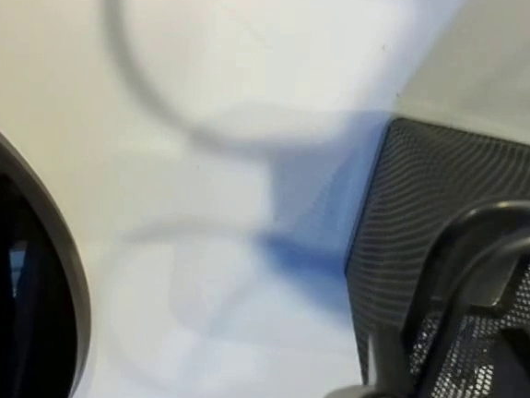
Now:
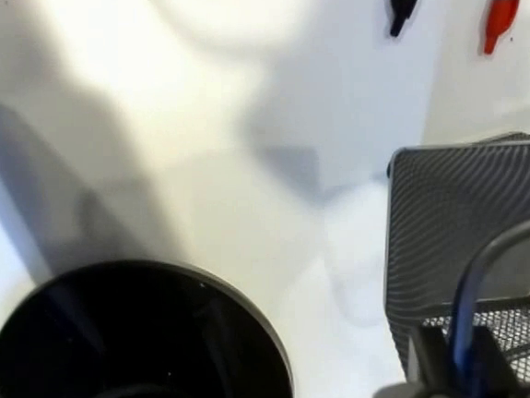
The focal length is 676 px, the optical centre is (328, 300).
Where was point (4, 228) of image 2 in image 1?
out of view
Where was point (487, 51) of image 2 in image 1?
out of view
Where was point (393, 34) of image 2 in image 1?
out of view
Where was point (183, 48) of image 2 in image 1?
out of view
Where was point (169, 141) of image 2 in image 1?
out of view
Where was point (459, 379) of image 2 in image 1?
on the gripper
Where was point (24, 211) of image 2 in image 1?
out of view
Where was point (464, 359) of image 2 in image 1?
on the gripper
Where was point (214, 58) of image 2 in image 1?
out of view
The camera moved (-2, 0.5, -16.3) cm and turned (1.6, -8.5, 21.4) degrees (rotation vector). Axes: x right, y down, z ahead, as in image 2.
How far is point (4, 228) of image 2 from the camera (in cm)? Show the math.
Same point in image 1: out of view, so can't triangulate
Depth ≈ 39.1 cm
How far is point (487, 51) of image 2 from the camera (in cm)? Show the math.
Same point in image 1: out of view, so can't triangulate
Depth ≈ 38.7 cm
